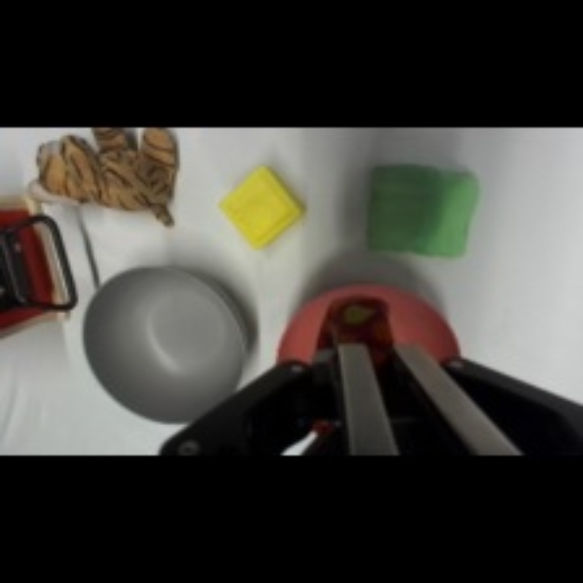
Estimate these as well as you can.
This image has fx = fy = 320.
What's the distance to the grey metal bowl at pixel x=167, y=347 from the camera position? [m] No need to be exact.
0.38 m
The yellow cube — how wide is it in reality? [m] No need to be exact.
0.06 m
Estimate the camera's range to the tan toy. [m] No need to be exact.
0.26 m
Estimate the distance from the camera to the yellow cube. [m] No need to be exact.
0.28 m
